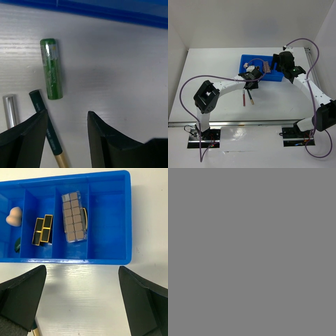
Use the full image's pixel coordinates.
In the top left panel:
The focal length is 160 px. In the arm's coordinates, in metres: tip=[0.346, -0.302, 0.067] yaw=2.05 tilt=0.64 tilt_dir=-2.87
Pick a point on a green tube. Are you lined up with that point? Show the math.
Green tube: pixel (51, 68)
Going straight down, the gripper lands at: (61, 99)
Error right in the image ≈ -0.012 m
Error up in the image ≈ 0.040 m
Image right, in the arm's axes = (cos(yaw), sin(yaw)) = (cos(2.05), sin(2.05)) = (-0.461, 0.887)
Image up, in the arm's axes = (-sin(yaw), cos(yaw)) = (-0.887, -0.461)
Move = error right × image right + error up × image up = -0.012 × (-0.461, 0.887) + 0.040 × (-0.887, -0.461) = (-0.030, -0.029) m
Goal = tip + move = (0.346, -0.302) + (-0.030, -0.029) = (0.316, -0.331) m
Length of the move = √((-0.030)² + (-0.029)²) = 0.042 m
Lined up (within 0.02 m)? 0.042 ≥ 0.02, so no
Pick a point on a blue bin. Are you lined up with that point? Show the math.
Blue bin: pixel (112, 14)
Going straight down, the gripper lands at: (61, 99)
Error right in the image ≈ 0.053 m
Error up in the image ≈ 0.098 m
Image right, in the arm's axes = (cos(yaw), sin(yaw)) = (cos(2.05), sin(2.05)) = (-0.461, 0.887)
Image up, in the arm's axes = (-sin(yaw), cos(yaw)) = (-0.887, -0.461)
Move = error right × image right + error up × image up = 0.053 × (-0.461, 0.887) + 0.098 × (-0.887, -0.461) = (-0.111, 0.002) m
Goal = tip + move = (0.346, -0.302) + (-0.111, 0.002) = (0.235, -0.300) m
Length of the move = √((-0.111)² + 0.002²) = 0.111 m
Lined up (within 0.02 m)? 0.111 ≥ 0.02, so no
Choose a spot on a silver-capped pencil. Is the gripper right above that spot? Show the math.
Silver-capped pencil: pixel (10, 110)
Going straight down, the gripper lands at: (61, 99)
Error right in the image ≈ -0.062 m
Error up in the image ≈ -0.011 m
Image right, in the arm's axes = (cos(yaw), sin(yaw)) = (cos(2.05), sin(2.05)) = (-0.461, 0.887)
Image up, in the arm's axes = (-sin(yaw), cos(yaw)) = (-0.887, -0.461)
Move = error right × image right + error up × image up = -0.062 × (-0.461, 0.887) + (-0.011) × (-0.887, -0.461) = (0.038, -0.050) m
Goal = tip + move = (0.346, -0.302) + (0.038, -0.050) = (0.384, -0.352) m
Length of the move = √(0.038² + (-0.050)²) = 0.063 m
Lined up (within 0.02 m)? 0.063 ≥ 0.02, so no
